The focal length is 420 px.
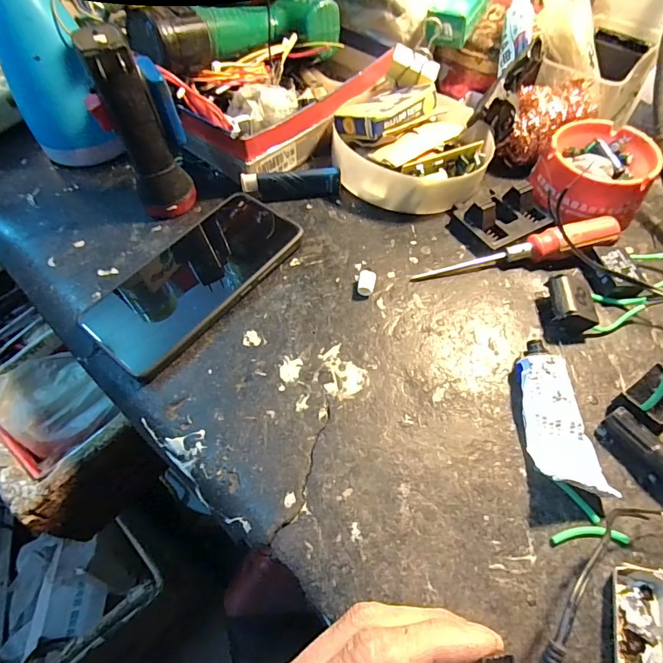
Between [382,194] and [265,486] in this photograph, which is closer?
[265,486]

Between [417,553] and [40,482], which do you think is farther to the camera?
[40,482]

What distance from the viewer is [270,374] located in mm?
274

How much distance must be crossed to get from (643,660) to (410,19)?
1.586 feet

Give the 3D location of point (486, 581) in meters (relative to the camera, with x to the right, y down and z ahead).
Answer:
(0.078, 0.127, 0.214)

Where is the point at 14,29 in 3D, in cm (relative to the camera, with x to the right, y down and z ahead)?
(-23.4, -22.3, 31.1)

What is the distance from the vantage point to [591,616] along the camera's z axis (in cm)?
20.5

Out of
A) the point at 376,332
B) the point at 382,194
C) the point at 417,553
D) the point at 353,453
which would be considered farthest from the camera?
the point at 382,194

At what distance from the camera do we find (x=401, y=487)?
23.6cm

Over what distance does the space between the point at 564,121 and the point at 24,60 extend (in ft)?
1.398

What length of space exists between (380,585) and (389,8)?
455 mm

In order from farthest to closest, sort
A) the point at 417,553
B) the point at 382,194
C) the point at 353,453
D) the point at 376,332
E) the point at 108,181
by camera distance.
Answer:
the point at 108,181, the point at 382,194, the point at 376,332, the point at 353,453, the point at 417,553

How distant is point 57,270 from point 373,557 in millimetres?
310

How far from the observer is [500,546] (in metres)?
0.222

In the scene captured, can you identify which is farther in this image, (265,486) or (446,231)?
(446,231)

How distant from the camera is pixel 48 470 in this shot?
31.8cm

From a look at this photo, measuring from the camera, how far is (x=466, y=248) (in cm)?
33.0

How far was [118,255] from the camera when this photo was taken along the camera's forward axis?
33.7 centimetres

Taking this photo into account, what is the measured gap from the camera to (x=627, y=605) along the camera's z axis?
0.204m

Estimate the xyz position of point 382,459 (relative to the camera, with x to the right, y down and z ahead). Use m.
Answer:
(0.030, 0.074, 0.244)

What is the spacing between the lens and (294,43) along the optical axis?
0.379 m

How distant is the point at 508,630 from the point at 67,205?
0.437 meters

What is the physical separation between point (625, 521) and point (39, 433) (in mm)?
406
